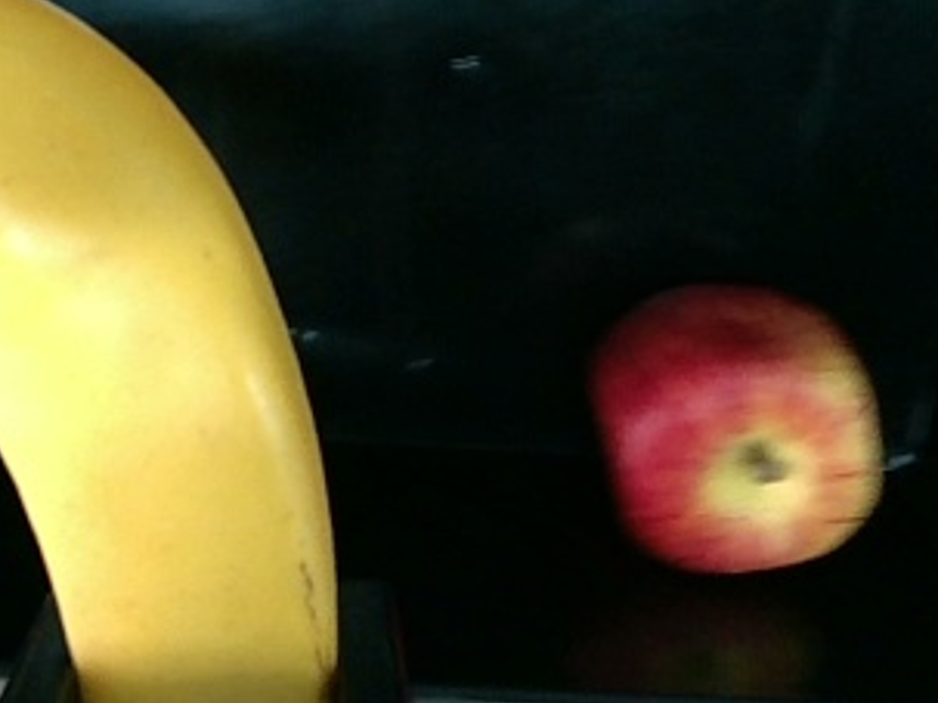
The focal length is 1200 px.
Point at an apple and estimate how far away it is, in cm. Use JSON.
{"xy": [732, 394], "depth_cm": 30.2}
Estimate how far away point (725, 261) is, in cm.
33.7
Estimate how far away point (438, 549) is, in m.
0.311
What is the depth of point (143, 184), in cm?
12.4
